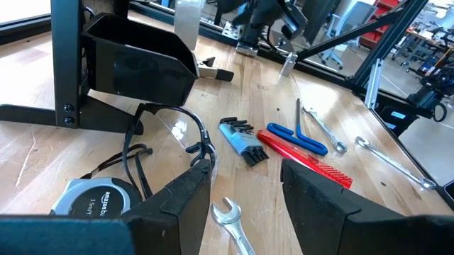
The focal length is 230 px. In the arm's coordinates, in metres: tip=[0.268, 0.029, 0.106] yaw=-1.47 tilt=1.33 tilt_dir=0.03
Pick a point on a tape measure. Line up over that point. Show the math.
Tape measure: at (96, 197)
Spot straight below the gripper: below the picture
Offset right in the picture ≈ -0.086 m
Offset up in the picture ≈ 0.028 m
Picture right, in the arm's axes = (cos(yaw), sin(yaw)) = (cos(-1.47), sin(-1.47)) = (0.101, -0.995)
Picture up, in the arm's axes = (-sin(yaw), cos(yaw)) = (0.995, 0.101)
Move = offset right × picture right + offset up × picture up = -0.086 × (0.101, -0.995) + 0.028 × (0.995, 0.101) = (0.019, 0.088) m
Goal = tip + move = (0.268, 0.029) + (0.019, 0.088) = (0.287, 0.117) m
Length of the move = √(0.019² + 0.088²) = 0.090 m
Lined up before moving (within 0.02 m)? 0.090 ≥ 0.02, so no
